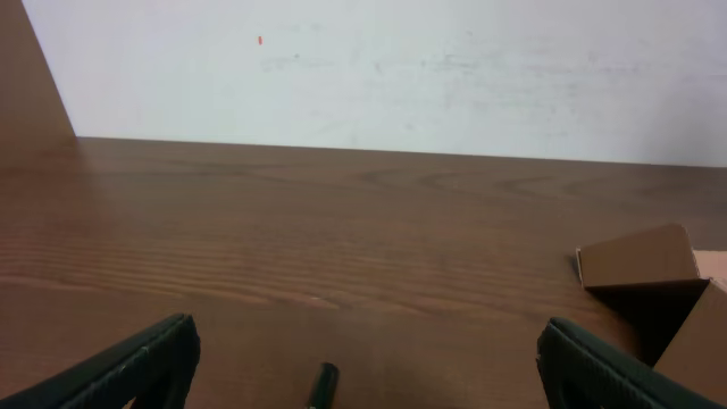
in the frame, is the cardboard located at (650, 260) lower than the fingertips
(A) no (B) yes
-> A
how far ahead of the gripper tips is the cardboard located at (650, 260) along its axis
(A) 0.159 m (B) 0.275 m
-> A
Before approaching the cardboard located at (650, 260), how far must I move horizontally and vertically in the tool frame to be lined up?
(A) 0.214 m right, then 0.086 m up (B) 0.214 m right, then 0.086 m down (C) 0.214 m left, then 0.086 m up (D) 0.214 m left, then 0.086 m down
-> B
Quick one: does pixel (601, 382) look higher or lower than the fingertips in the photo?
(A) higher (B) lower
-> B
